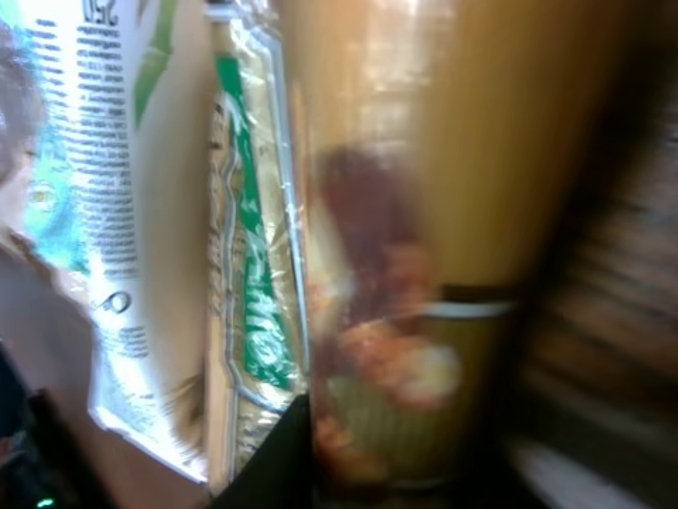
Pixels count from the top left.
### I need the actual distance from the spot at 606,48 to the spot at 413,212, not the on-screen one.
roughly 3.7 centimeters

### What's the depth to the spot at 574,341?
7.9 centimeters, roughly.

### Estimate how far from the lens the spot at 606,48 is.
It's roughly 6.2 centimeters from the lens.

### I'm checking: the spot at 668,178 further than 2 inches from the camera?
Yes

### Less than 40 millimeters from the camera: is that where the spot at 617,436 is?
No

